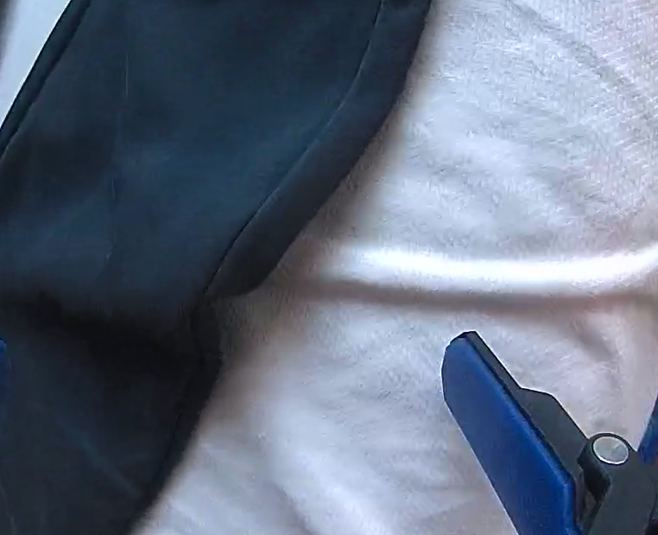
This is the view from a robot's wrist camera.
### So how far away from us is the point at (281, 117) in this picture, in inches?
5.5 inches.

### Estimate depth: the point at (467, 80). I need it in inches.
4.9 inches.

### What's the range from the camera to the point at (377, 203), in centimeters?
13.6 centimeters.

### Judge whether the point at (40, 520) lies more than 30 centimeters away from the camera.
Nope.

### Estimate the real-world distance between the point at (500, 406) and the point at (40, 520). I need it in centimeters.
21.0 centimeters.

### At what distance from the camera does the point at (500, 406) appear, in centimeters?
9.4 centimeters.

